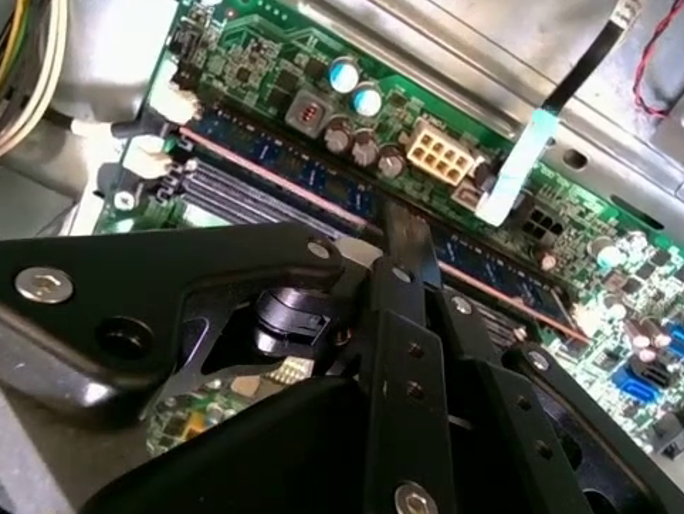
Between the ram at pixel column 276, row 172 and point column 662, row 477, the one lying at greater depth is the ram at pixel column 276, row 172.
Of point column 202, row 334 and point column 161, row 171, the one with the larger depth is point column 161, row 171.
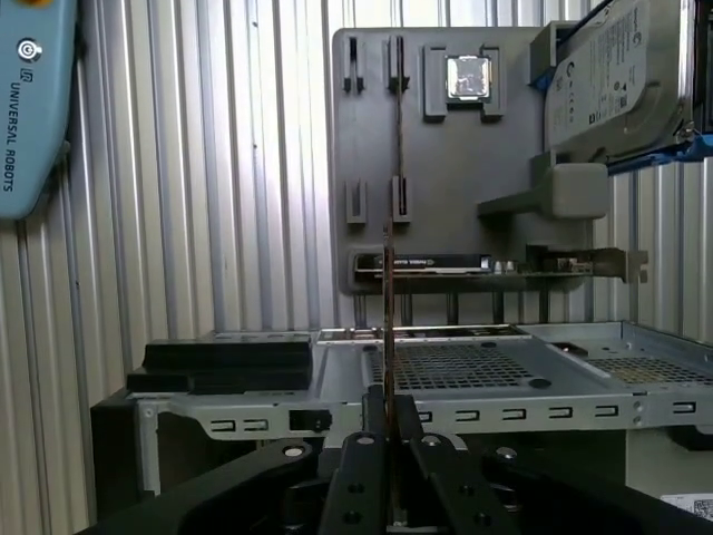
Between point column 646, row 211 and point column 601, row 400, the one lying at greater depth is point column 646, row 211.
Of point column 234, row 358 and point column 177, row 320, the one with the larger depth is point column 177, row 320.
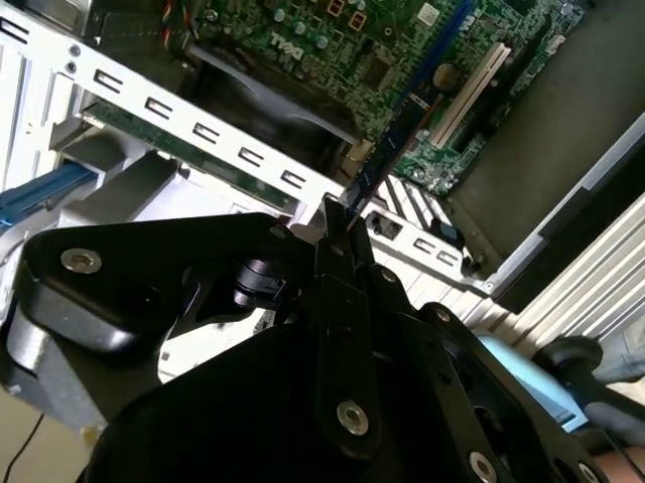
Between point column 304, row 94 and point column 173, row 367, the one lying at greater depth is point column 173, row 367.
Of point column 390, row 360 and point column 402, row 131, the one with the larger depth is point column 402, row 131.
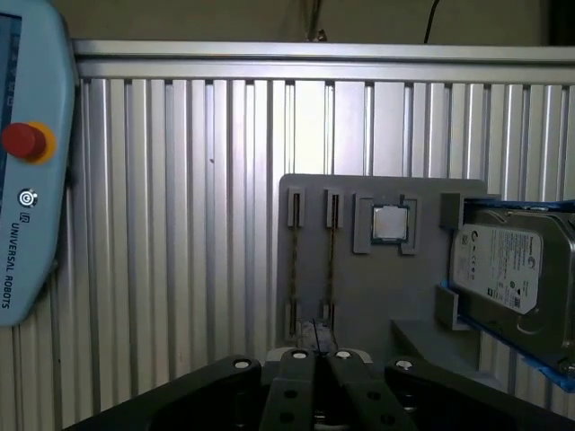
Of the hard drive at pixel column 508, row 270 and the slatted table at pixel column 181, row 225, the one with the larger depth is the slatted table.
